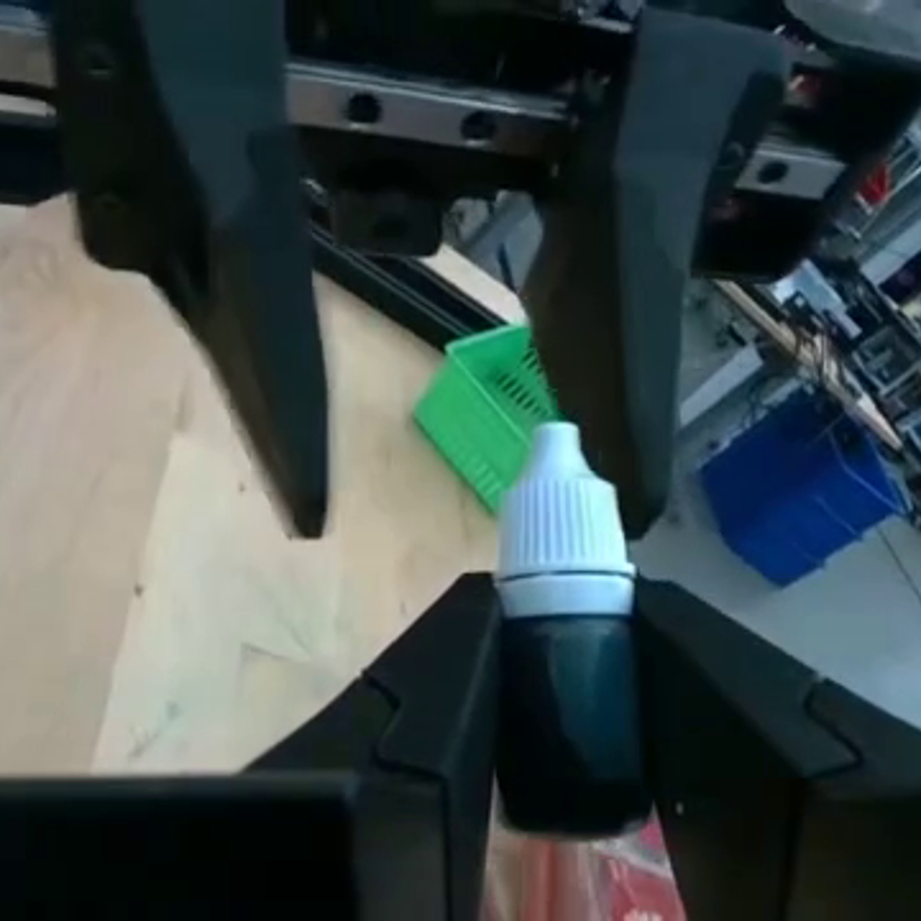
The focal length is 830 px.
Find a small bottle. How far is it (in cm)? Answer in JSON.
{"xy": [569, 712], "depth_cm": 9.1}
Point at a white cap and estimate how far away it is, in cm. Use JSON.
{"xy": [564, 574], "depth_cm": 9.9}
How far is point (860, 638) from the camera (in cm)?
358.0
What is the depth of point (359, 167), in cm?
16.1
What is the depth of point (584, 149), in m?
0.139
